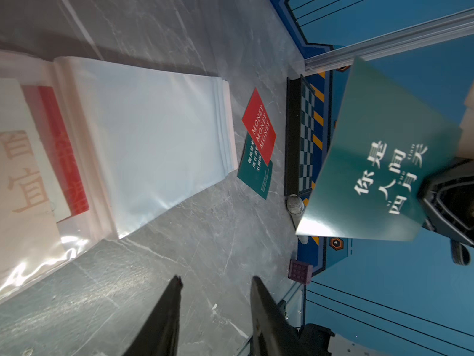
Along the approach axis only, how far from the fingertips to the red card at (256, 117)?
around 36.2 centimeters

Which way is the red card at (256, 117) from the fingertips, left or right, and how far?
right 8.2 centimeters

